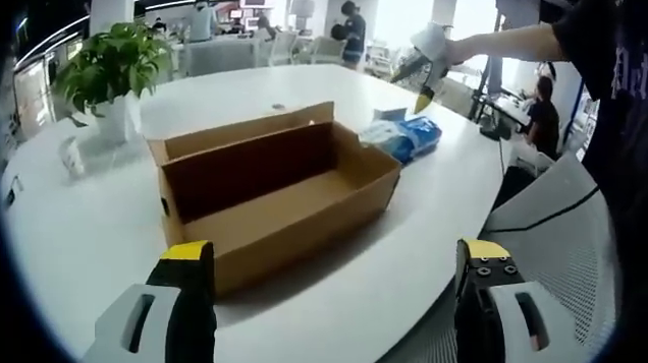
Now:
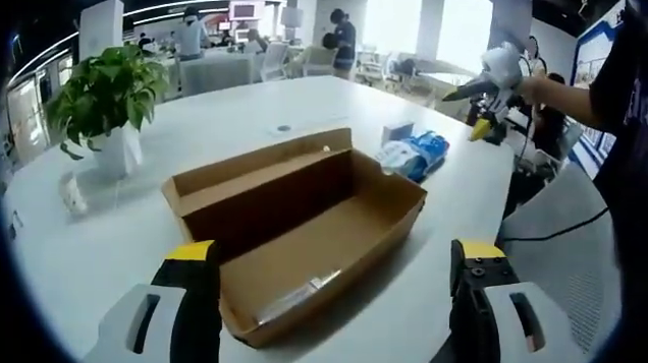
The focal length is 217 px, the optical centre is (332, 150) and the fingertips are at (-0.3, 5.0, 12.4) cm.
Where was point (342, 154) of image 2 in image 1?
[322, 125]
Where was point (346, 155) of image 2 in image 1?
[326, 126]
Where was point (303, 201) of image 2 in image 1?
[279, 167]
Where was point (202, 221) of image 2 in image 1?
[181, 173]
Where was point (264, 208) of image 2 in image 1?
[240, 168]
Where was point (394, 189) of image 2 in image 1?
[371, 162]
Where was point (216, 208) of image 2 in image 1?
[195, 162]
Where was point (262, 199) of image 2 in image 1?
[239, 160]
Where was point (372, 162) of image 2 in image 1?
[350, 134]
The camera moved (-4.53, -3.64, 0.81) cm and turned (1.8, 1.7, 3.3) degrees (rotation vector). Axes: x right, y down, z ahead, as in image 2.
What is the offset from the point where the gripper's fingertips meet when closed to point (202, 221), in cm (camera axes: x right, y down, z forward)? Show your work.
Match in image 1: (181, 173)
Lens distortion: too large to triangulate
Depth ≈ 21.4 cm
Right of the camera ≈ -15.5 cm
Down from the camera ≈ 8.4 cm
Offset = (right, down, depth) − fingertips = (-15.5, 8.4, 21.4) − (-0.3, 5.0, 12.4) = (-15.2, 3.4, 9.0) cm
Between the fingers? no
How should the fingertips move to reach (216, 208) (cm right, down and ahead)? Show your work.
Match in image 1: (195, 162)
Lens distortion: too large to triangulate
Depth ≈ 22.6 cm
Right of the camera ≈ -13.9 cm
Down from the camera ≈ 7.0 cm
Offset = (right, down, depth) − fingertips = (-13.9, 7.0, 22.6) − (-0.3, 5.0, 12.4) = (-13.6, 2.0, 10.2) cm
Between the fingers? no
